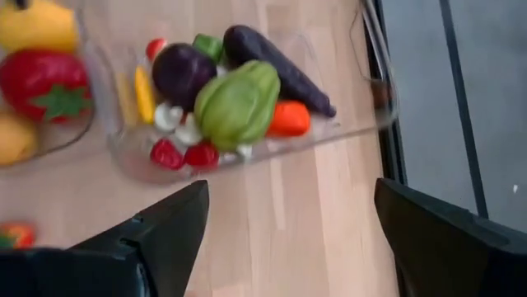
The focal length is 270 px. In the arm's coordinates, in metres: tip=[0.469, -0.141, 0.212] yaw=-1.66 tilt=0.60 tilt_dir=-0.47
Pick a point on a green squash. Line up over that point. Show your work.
Green squash: at (237, 105)
Spot straight below the gripper: (226, 200)
Gap right in the picture ≈ -0.003 m
Gap up in the picture ≈ 0.082 m
Picture right, in the arm's axes = (cos(yaw), sin(yaw)) = (cos(-1.66), sin(-1.66)) = (-0.089, -0.996)
Picture up, in the arm's axes = (-sin(yaw), cos(yaw)) = (0.996, -0.089)
Move = gap right × picture right + gap up × picture up = -0.003 × (-0.089, -0.996) + 0.082 × (0.996, -0.089) = (0.082, -0.004) m
Target = tip + move = (0.469, -0.141) + (0.082, -0.004) = (0.551, -0.145) m
Length of the move = √(0.082² + (-0.004)²) = 0.082 m
Already lined up (within 0.02 m)? 0.082 ≥ 0.02, so no
